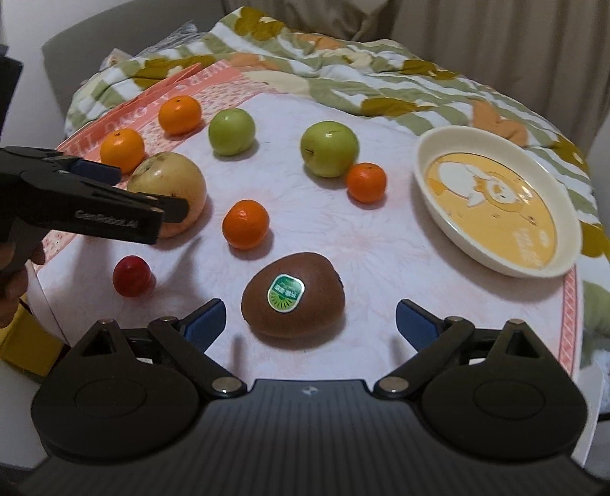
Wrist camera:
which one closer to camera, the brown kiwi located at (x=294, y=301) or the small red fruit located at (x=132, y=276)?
the brown kiwi

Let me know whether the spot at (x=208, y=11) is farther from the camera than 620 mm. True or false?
true

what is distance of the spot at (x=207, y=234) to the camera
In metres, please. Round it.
0.23 m

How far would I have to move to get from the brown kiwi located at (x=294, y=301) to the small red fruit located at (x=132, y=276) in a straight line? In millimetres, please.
126 mm

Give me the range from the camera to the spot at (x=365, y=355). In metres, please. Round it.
0.17 m

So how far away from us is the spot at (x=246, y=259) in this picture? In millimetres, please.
217 mm

